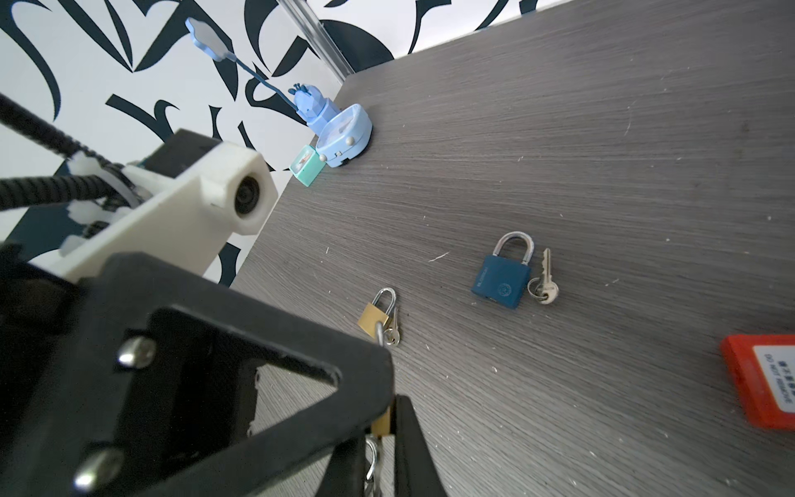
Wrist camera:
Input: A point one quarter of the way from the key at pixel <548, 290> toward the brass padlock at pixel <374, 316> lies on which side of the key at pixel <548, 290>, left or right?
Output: Left.
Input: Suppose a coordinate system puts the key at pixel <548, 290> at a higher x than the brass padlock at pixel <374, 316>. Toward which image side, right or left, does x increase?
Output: Right.
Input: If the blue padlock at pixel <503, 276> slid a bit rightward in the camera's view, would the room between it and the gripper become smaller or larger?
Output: Larger.
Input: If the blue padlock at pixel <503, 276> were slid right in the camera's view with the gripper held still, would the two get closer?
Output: No.
